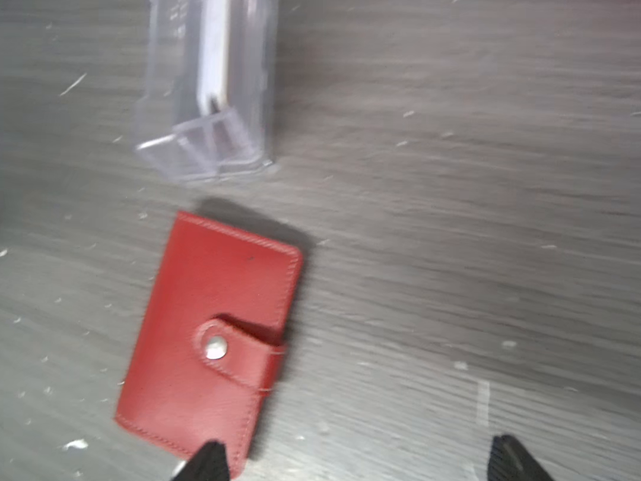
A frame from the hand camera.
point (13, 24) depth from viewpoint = 32.2 cm
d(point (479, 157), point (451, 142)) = 1.4 cm
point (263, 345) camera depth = 18.8 cm
